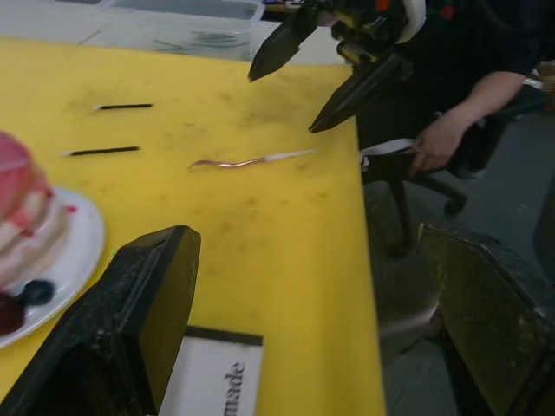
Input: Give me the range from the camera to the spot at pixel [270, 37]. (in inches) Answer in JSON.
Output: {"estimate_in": 11.8}
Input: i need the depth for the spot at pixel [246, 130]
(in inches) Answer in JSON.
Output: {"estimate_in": 12.6}
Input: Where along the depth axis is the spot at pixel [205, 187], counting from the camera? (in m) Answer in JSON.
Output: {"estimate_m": 0.265}
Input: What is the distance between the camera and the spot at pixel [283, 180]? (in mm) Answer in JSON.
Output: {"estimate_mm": 275}
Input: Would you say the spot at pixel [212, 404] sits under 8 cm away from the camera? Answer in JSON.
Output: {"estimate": false}
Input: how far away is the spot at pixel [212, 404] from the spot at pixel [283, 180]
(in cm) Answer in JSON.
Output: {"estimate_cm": 16.8}
